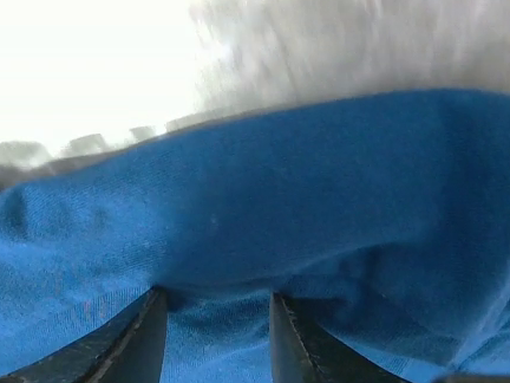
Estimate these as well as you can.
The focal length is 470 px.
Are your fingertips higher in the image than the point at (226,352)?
yes
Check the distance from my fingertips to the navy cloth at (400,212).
~64 mm
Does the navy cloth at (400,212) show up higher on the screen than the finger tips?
yes
